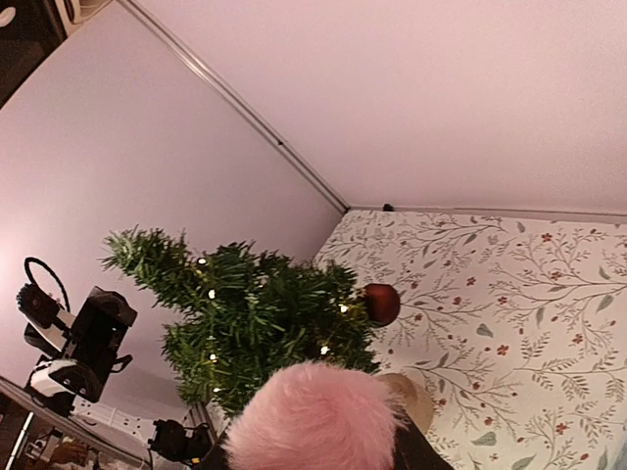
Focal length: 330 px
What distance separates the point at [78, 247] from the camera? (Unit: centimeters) I'd say 68.7 cm.
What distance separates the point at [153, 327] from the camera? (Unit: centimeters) I'd say 79.3 cm.
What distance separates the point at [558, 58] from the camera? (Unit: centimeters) I'd say 27.6 cm.
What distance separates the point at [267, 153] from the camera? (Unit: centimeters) I'd say 91.7 cm.
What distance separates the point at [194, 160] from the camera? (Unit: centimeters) I'd say 81.9 cm.
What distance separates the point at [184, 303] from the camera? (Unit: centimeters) I'd say 25.8 cm.
